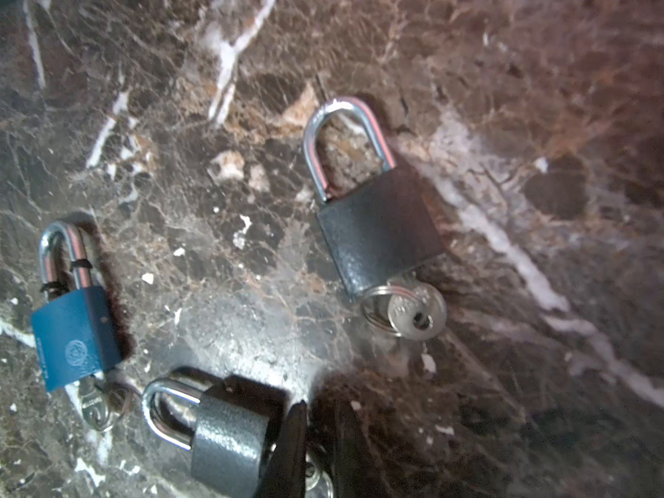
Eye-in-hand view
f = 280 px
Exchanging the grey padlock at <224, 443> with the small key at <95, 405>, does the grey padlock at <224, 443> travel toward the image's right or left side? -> Left.
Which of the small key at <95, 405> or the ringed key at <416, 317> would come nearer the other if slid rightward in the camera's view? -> The small key.
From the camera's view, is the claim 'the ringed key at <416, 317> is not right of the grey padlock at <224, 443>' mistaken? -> Yes.
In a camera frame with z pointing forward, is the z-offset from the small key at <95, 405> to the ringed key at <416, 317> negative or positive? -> Negative.
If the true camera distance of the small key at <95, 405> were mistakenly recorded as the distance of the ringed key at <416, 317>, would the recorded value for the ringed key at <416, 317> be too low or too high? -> Too high.
